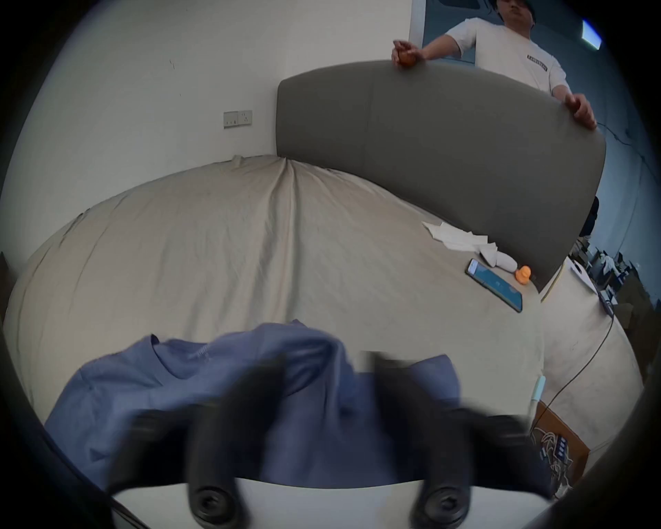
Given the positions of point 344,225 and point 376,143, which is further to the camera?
point 376,143

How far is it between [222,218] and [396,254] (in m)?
0.401

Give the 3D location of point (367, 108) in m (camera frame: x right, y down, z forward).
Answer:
(0.130, -0.551, 0.536)

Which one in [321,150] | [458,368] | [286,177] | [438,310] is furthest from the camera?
[321,150]

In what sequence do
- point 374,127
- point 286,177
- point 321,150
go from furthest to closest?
point 321,150 → point 286,177 → point 374,127

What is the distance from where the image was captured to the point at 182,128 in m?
0.667

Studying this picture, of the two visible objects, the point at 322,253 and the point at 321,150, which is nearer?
the point at 322,253

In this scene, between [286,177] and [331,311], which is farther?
[286,177]

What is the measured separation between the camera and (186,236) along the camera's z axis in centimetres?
34.8

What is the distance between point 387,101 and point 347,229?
47.8cm

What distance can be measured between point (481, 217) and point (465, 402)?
48.7 centimetres

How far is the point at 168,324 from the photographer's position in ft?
0.648

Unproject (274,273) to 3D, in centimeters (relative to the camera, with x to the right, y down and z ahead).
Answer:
(-8.8, 1.3, 29.6)

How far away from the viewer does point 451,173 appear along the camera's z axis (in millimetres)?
451

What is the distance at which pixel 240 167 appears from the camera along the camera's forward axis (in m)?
0.802

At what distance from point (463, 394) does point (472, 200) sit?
0.491m

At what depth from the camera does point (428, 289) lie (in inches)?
12.10

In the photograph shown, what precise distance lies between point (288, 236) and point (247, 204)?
0.675ft

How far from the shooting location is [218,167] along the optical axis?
31.86 inches

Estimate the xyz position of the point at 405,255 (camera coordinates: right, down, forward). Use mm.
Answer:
(149, -20, 374)

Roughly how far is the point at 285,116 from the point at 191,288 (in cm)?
108.9

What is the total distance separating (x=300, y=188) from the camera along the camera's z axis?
60.3 cm

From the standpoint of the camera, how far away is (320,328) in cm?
23.5
